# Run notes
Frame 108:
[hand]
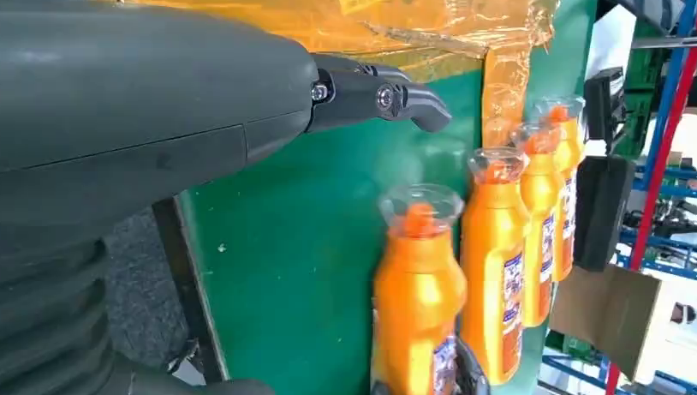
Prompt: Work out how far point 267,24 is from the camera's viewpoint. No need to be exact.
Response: 0.20 m

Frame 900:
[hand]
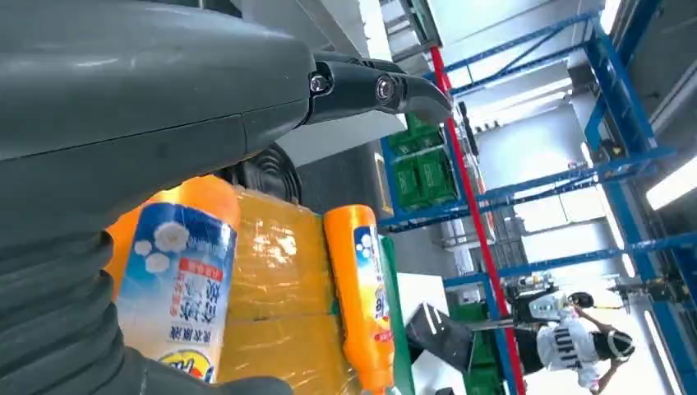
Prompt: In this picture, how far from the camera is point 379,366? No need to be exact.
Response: 0.49 m

